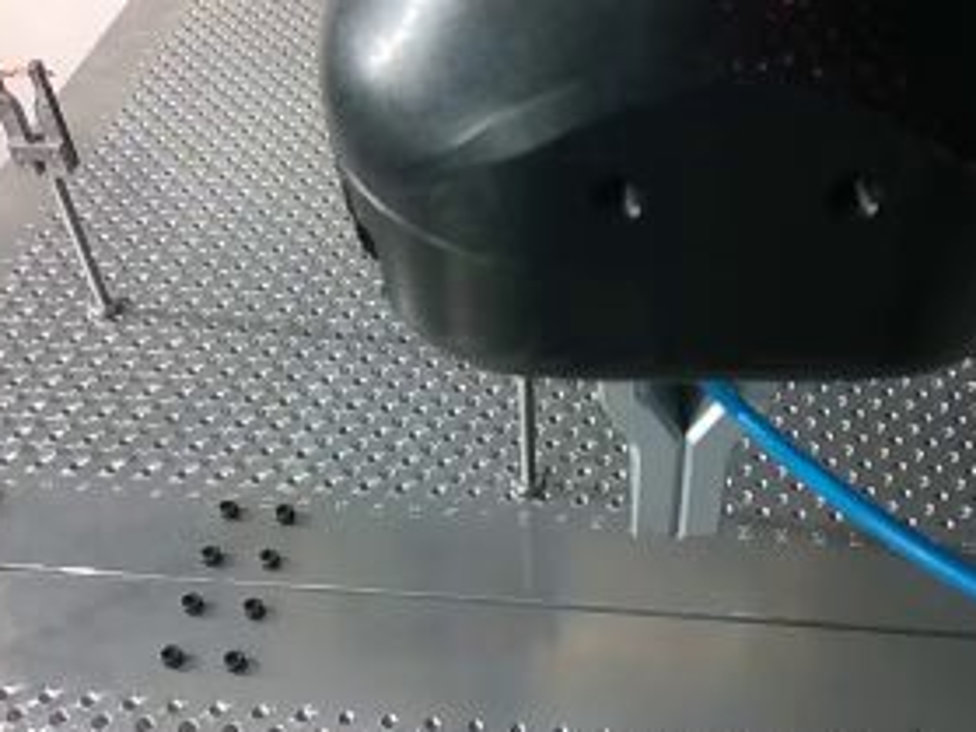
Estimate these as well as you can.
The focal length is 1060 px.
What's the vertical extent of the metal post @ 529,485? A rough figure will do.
About 7 centimeters.
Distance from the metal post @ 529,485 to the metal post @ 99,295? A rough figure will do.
About 31 centimeters.
